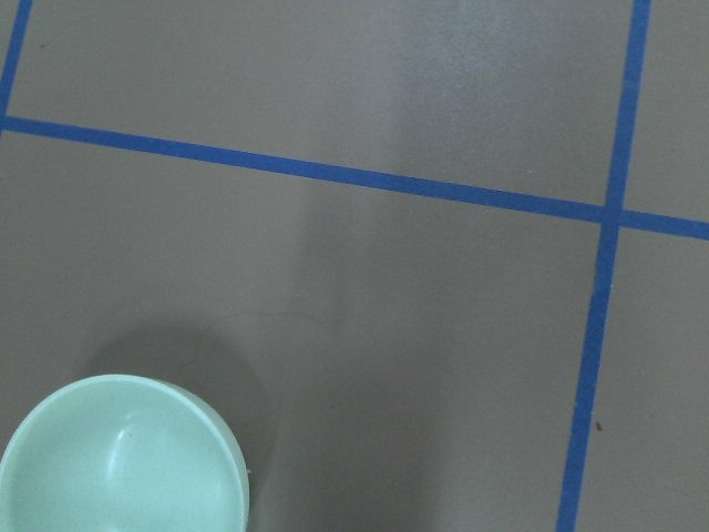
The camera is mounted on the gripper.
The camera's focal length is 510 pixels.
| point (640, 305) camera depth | 11.1 inches |
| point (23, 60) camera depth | 13.4 inches |
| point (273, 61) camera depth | 12.6 inches |
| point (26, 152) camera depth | 13.3 inches |
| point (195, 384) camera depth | 12.2 inches |
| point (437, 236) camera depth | 11.8 inches |
